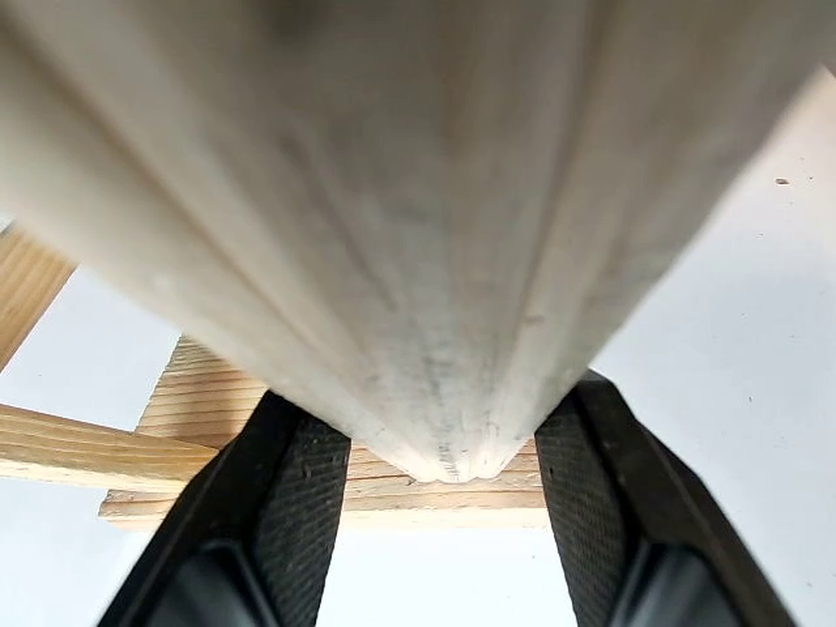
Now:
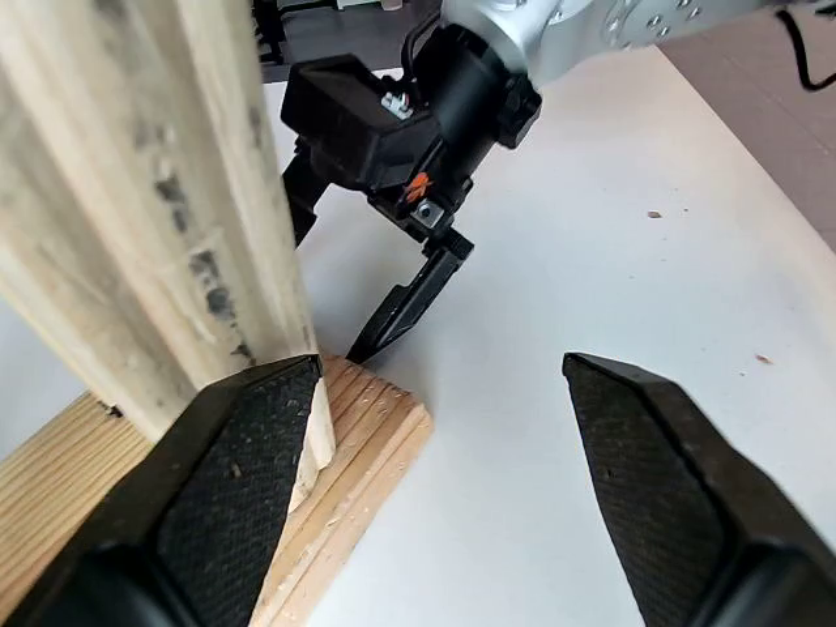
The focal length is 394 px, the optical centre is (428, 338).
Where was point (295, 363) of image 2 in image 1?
on the gripper
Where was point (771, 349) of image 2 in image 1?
out of view
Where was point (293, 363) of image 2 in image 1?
on the gripper
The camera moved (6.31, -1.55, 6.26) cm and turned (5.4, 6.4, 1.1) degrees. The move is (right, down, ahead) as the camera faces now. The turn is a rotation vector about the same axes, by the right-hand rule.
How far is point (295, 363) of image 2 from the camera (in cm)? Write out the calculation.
Match in image 1: it moves with the camera, so can't triangulate
Depth ≈ 8.4 cm
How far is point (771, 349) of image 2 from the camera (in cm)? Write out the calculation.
Match in image 1: out of view, so can't triangulate
Depth ≈ 18.4 cm
